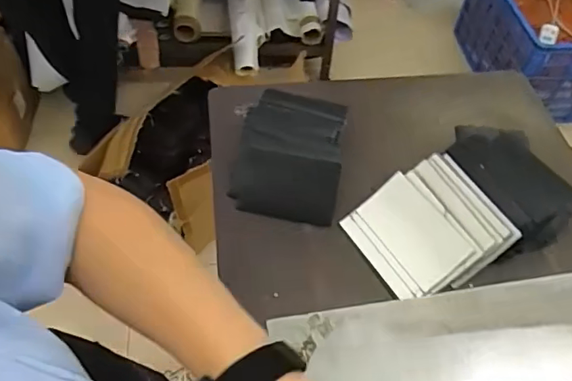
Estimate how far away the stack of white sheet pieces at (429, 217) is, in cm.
49.2
